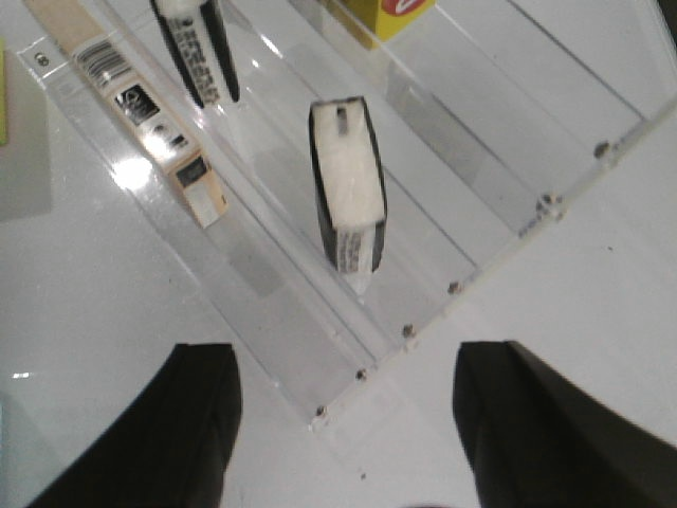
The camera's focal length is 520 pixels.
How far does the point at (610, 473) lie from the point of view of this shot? 6.9 cm
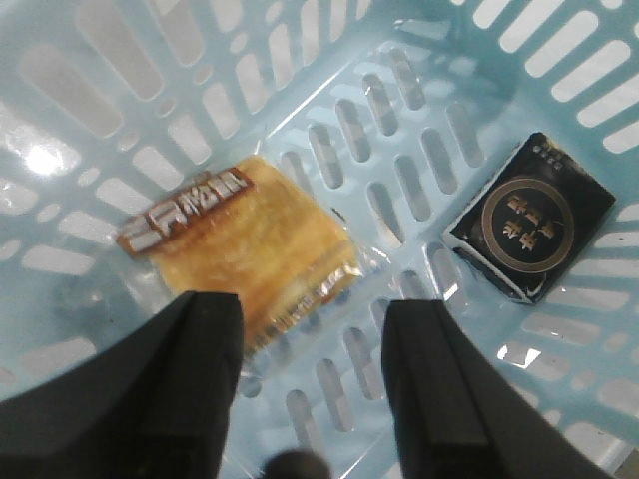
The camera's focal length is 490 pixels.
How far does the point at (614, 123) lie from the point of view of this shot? 24.7 cm
